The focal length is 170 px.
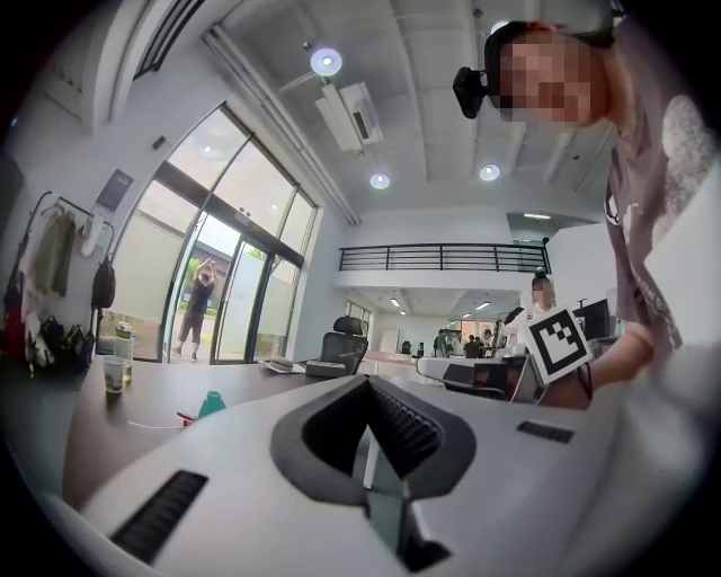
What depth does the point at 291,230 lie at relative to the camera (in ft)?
12.503

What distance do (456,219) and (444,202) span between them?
2.223ft

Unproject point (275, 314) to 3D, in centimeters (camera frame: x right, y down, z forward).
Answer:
(-189.6, 56.6, 342.9)

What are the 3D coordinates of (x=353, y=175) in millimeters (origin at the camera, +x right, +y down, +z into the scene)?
(-302, -3521, 4683)

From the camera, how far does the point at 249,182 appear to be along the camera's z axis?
2.612 m

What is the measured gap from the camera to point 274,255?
10.949ft

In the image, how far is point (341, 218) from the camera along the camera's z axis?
211.05 inches

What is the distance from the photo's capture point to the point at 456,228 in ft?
14.206

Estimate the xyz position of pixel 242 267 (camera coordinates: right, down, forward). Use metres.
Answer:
(-2.185, -0.388, 2.710)

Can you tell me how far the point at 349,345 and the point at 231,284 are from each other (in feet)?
7.807

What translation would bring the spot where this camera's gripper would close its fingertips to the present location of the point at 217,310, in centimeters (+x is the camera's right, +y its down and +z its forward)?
(-239.3, 30.2, 218.3)

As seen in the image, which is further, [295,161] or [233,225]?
[295,161]

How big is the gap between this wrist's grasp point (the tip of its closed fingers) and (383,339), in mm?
6957

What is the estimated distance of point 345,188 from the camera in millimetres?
4958

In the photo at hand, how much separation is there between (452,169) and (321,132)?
379.8 centimetres

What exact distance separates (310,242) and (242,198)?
1968 mm

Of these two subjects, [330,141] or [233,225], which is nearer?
[233,225]

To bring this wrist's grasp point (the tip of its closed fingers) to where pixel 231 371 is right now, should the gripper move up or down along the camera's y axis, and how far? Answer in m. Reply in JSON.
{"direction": "down", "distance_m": 0.360}

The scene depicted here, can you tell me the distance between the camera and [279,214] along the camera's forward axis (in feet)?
11.255

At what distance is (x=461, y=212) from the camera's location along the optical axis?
173.98 inches

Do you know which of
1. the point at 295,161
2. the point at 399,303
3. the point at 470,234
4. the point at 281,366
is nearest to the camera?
the point at 281,366

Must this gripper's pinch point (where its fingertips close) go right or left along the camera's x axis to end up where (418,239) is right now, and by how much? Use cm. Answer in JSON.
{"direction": "right", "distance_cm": 156.9}

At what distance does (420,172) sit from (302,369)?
221.02 inches

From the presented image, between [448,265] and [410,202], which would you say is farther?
[410,202]

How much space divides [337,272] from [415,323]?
3749mm

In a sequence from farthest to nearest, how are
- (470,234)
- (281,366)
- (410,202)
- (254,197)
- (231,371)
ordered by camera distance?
(410,202) → (470,234) → (254,197) → (281,366) → (231,371)

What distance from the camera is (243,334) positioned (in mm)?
2705
